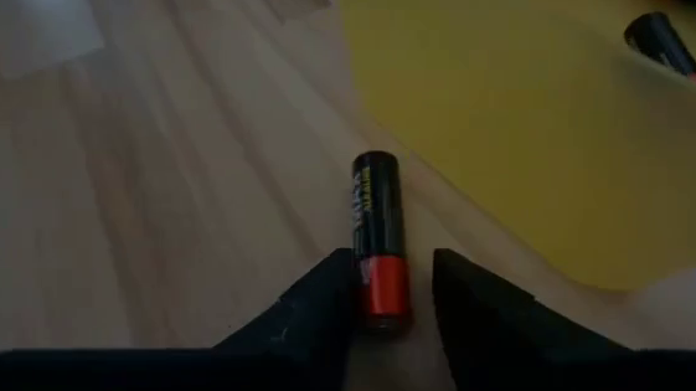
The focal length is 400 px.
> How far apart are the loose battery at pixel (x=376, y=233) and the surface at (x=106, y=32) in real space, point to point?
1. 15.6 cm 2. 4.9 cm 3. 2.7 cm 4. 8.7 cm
1.
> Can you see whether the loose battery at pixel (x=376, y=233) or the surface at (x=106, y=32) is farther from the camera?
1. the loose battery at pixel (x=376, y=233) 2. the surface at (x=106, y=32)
2.
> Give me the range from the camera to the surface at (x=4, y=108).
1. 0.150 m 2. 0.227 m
1.
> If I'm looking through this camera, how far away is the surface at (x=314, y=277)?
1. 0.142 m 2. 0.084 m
2.
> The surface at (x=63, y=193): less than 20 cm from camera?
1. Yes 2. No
1.
